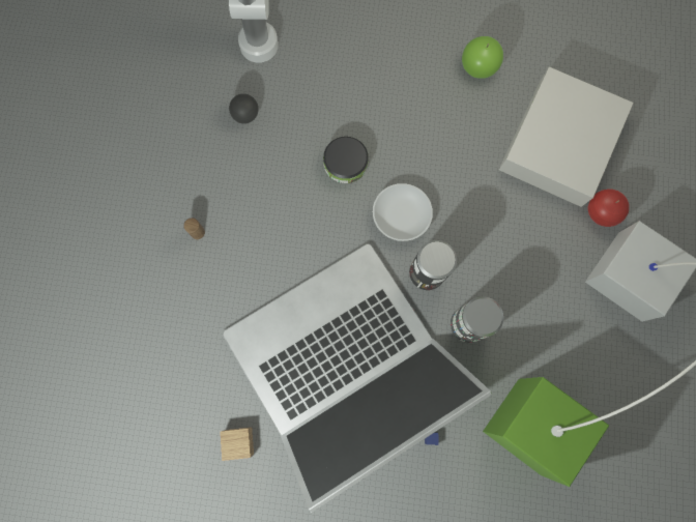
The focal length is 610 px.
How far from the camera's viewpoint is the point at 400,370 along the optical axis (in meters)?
1.056

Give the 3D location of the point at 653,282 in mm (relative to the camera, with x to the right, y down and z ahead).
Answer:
(518, 36, 1049)

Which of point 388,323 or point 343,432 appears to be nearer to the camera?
point 343,432

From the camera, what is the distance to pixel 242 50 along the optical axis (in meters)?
1.191

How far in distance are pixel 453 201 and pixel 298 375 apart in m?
0.436

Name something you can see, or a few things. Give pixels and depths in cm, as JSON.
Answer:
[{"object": "can", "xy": [345, 160], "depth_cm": 113.8}, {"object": "cylinder", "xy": [194, 228], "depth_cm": 108.5}, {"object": "laptop", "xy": [349, 374], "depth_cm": 107.5}, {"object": "bowl", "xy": [402, 212], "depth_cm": 115.0}]

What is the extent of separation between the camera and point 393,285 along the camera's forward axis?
111.2 centimetres

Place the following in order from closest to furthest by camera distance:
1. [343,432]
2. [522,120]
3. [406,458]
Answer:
[343,432] → [406,458] → [522,120]

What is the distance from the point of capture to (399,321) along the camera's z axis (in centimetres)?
109.7

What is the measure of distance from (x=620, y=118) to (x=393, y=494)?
79.7 centimetres

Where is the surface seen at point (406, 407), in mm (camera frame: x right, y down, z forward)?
(93, 233, 967)

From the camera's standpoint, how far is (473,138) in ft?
3.903

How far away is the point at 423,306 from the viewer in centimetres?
111.7

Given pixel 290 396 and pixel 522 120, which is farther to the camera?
pixel 522 120

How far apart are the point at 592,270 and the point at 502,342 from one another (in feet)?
0.708

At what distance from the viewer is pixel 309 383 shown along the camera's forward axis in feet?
3.515

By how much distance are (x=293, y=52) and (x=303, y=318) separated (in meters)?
0.542

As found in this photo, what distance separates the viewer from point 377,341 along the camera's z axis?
1.090m
